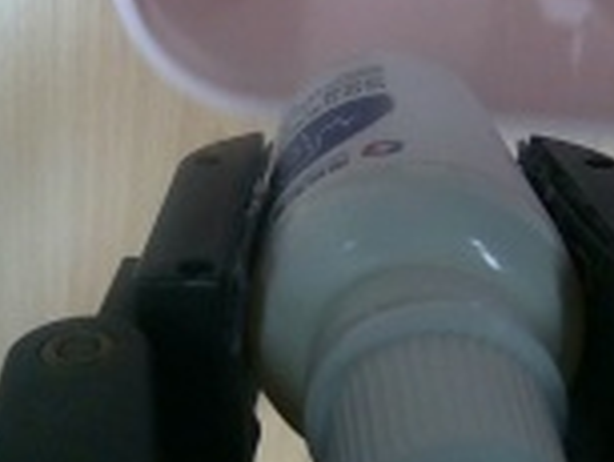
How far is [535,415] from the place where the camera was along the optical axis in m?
0.07

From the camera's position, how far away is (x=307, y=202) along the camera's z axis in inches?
3.22

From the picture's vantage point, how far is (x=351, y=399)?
0.223 ft

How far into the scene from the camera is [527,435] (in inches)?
2.49

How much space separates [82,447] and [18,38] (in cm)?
22.5

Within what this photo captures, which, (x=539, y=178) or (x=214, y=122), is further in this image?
(x=214, y=122)

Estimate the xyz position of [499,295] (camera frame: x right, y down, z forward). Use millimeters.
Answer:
(16, 5, 75)

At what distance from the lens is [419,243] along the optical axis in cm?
7.6

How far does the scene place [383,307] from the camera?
0.07m

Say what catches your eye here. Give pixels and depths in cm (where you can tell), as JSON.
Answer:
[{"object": "pink box", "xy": [158, 54]}, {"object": "white squeeze bottle", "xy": [403, 295], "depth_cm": 7.2}]

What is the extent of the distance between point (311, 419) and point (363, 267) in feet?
0.05

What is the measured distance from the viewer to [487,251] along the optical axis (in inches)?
3.02

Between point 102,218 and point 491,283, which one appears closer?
point 491,283

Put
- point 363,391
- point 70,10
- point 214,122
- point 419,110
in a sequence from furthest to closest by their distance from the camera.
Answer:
point 214,122 → point 70,10 → point 419,110 → point 363,391

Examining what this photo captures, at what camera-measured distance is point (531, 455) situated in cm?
6.2

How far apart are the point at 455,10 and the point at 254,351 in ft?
0.69

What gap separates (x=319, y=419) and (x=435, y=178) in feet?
0.08

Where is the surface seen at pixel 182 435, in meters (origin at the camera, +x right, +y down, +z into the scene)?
(-0.011, 0.018, 0.079)
